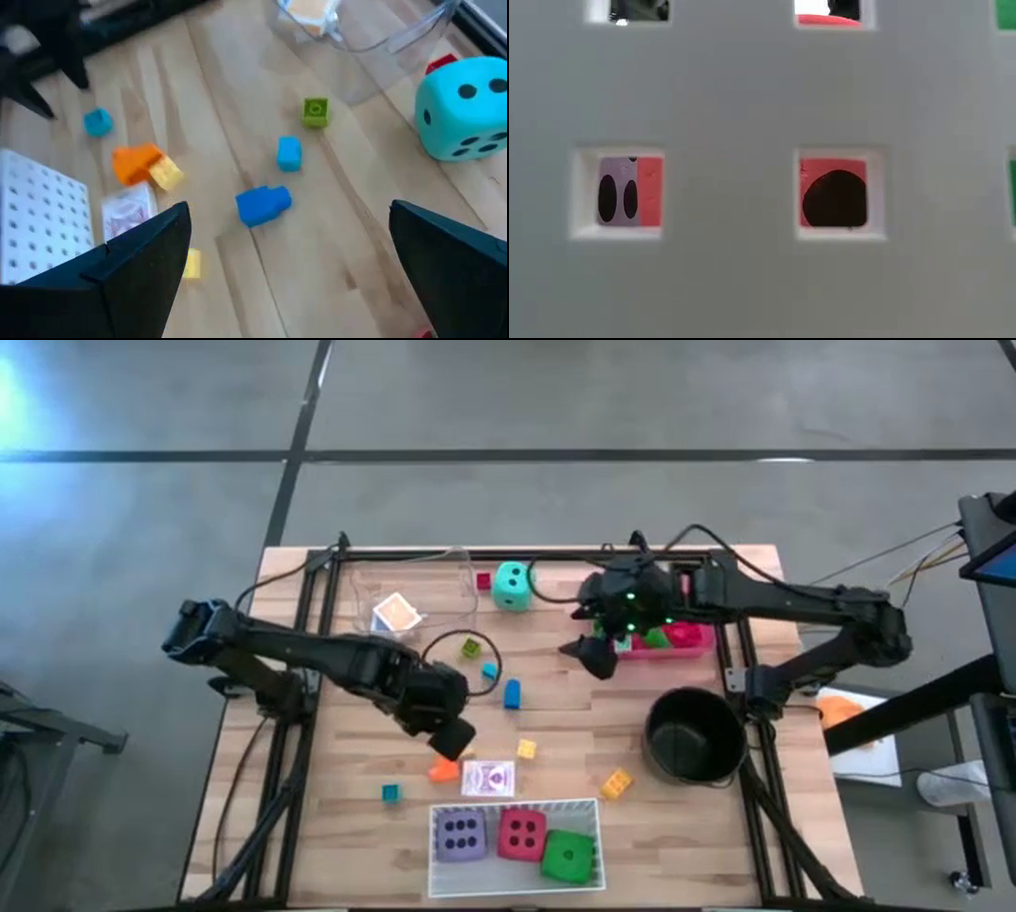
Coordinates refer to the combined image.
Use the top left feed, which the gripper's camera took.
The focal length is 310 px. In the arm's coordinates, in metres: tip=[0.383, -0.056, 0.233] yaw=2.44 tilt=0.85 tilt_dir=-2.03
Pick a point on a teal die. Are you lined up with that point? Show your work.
Teal die: pixel (472, 106)
Where the gripper would land, going straight down: (339, 283)
Offset right in the image ≈ 0.139 m
Offset up in the image ≈ 0.142 m
Image right, in the arm's axes = (cos(yaw), sin(yaw)) = (cos(2.44), sin(2.44)) = (-0.764, 0.645)
Image up, in the arm's axes = (-sin(yaw), cos(yaw)) = (-0.645, -0.764)
Move = offset right × image right + offset up × image up = 0.139 × (-0.764, 0.645) + 0.142 × (-0.645, -0.764) = (-0.198, -0.019) m
Goal = tip + move = (0.383, -0.056) + (-0.198, -0.019) = (0.185, -0.075) m
Distance to move = √((-0.198)² + (-0.019)²) = 0.199 m
Lined up (within 0.02 m)? 0.199 ≥ 0.02, so no
